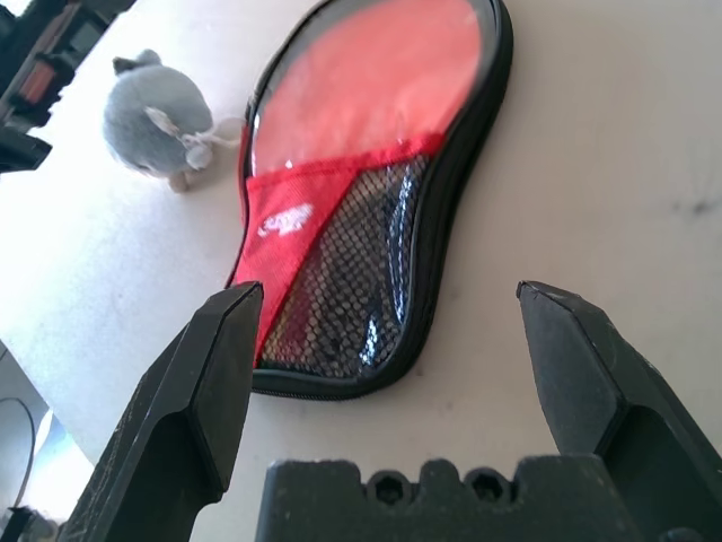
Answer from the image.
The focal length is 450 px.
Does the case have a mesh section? Yes, it does.
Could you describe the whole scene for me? A red and black zippered case with a clear window and a mesh section lies on a pale, flat surface, with a small round grey plush-looking item beside it. Two black gripper fingers reach in from the bottom of the view, and part of some dark equipment shows in the top left corner.
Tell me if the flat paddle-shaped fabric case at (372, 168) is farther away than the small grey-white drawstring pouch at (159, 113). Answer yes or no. No
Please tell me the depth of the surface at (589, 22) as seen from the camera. 9 in
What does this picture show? It shows a black gripper over a pale surface holding a red and black paddle-shaped case and a small, soft-looking grey object.
